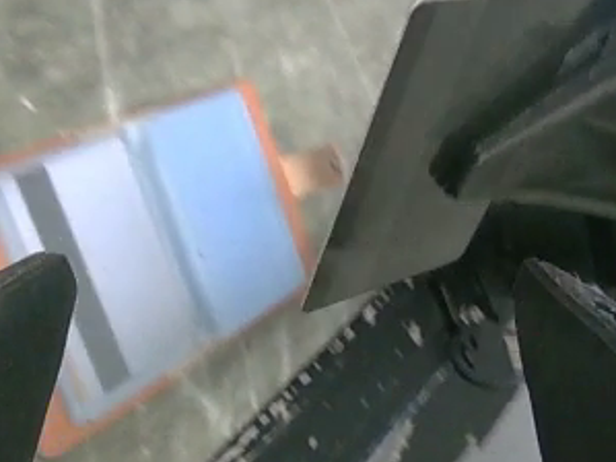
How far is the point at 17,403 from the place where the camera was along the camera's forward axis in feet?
0.410

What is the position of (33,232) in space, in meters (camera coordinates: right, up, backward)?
(-0.095, 0.000, -0.283)

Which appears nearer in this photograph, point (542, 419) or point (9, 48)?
point (542, 419)

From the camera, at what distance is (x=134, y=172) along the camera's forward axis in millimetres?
316

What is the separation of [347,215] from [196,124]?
18.5 centimetres

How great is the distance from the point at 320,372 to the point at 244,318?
6.5 cm

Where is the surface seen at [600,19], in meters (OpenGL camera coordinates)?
(0.070, 0.050, -0.188)

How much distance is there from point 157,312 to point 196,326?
0.84 inches

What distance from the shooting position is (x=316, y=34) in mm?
427

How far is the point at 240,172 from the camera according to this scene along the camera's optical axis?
35.9cm

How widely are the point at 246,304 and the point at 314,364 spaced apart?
0.063 meters

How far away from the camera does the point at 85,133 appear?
0.314 m

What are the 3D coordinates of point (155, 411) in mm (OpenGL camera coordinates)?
(-60, -71, -326)

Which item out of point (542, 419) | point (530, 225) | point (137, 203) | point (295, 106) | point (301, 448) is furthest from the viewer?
point (530, 225)

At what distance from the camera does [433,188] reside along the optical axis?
0.186 meters

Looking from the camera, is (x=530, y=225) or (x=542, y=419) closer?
(x=542, y=419)

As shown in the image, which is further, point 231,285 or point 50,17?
point 231,285

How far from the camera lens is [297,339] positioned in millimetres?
392

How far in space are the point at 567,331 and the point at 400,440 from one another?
0.332 m

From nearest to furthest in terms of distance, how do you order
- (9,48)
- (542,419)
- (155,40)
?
(542,419), (9,48), (155,40)

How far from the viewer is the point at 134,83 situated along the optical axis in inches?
13.21

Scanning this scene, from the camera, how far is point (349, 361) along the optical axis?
0.415 meters

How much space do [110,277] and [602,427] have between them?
229 millimetres
